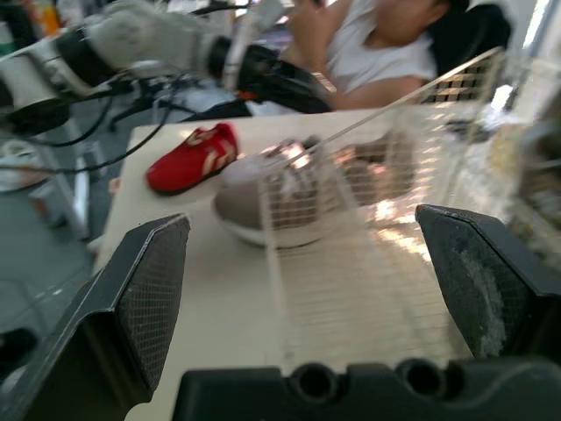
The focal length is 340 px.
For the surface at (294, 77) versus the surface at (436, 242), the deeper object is the surface at (294, 77).
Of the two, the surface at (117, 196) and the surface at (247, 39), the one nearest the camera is the surface at (247, 39).
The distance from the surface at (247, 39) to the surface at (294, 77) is 58 mm.
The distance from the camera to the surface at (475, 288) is 72 mm.
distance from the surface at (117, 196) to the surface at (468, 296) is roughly 518 mm
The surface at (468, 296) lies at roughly 75 mm from the camera.
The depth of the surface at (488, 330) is 69 mm.
